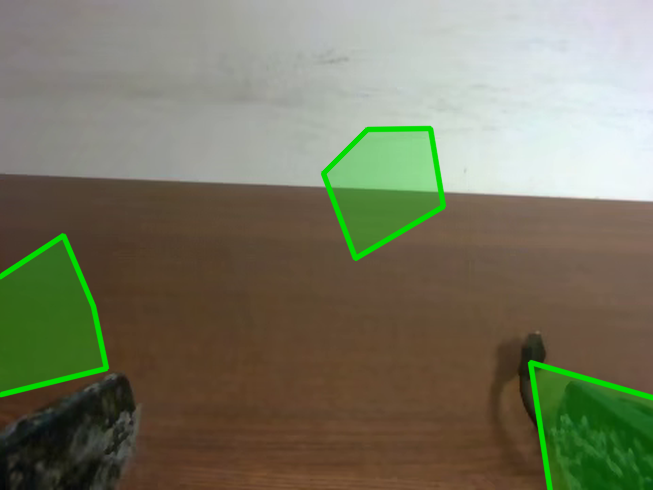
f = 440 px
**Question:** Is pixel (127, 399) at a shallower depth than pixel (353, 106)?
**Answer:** yep

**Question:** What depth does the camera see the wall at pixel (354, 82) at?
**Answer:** 56.0 centimetres

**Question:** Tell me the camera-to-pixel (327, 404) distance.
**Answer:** 30.5 centimetres

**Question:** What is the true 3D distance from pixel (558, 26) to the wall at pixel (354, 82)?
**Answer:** 25.1 centimetres

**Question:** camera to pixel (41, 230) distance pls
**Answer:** 52.3 centimetres

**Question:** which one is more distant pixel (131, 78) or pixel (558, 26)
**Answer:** pixel (131, 78)

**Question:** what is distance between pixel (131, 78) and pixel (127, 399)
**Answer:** 58.9 centimetres

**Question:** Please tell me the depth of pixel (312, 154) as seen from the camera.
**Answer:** 61.2 centimetres

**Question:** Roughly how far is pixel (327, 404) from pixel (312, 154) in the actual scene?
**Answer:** 38.7 centimetres

